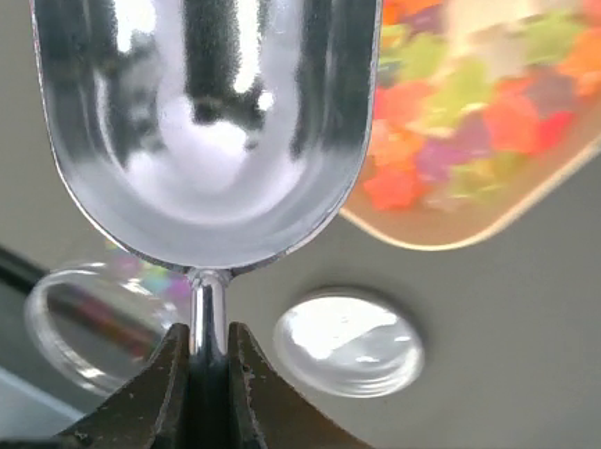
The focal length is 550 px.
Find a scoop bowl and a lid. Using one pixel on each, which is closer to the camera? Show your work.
Scoop bowl: at (200, 86), depth ~ 9.2 cm
Lid: at (351, 340), depth ~ 34.3 cm
Comparison: 9.2 < 34.3
Closer to the camera: scoop bowl
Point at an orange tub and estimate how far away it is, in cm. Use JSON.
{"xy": [505, 86], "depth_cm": 21.2}
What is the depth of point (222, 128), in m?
0.094
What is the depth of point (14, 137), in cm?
33.4
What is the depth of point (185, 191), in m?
0.098
